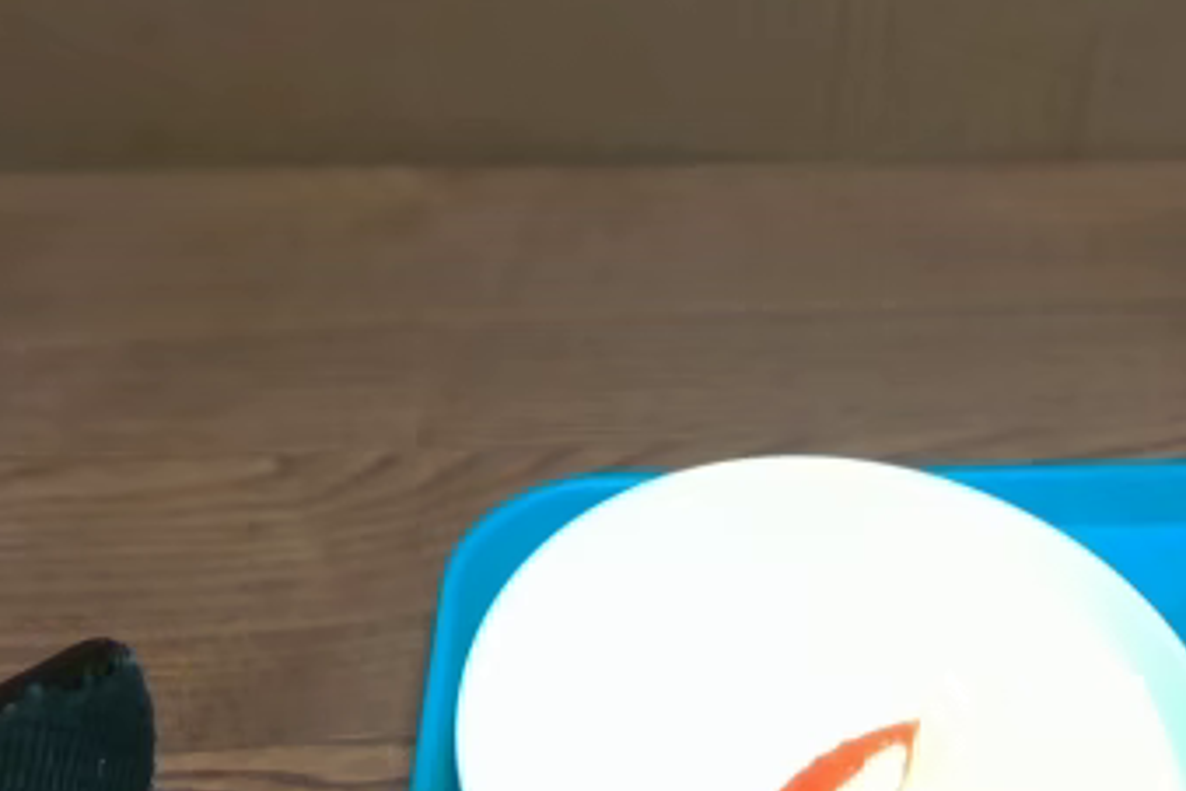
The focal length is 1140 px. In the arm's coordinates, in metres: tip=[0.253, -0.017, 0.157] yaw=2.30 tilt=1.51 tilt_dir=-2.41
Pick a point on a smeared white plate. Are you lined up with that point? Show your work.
Smeared white plate: at (799, 666)
Spot straight below the gripper: below the picture
Offset right in the picture ≈ 0.035 m
Offset up in the picture ≈ 0.154 m
Picture right, in the arm's axes = (cos(yaw), sin(yaw)) = (cos(2.30), sin(2.30)) = (-0.666, 0.746)
Picture up, in the arm's axes = (-sin(yaw), cos(yaw)) = (-0.746, -0.666)
Move = offset right × picture right + offset up × picture up = 0.035 × (-0.666, 0.746) + 0.154 × (-0.746, -0.666) = (-0.138, -0.076) m
New position = tip + move = (0.253, -0.017) + (-0.138, -0.076) = (0.115, -0.093) m
Distance to move = √((-0.138)² + (-0.076)²) = 0.158 m
Lined up (within 0.02 m)? 0.158 ≥ 0.02, so no
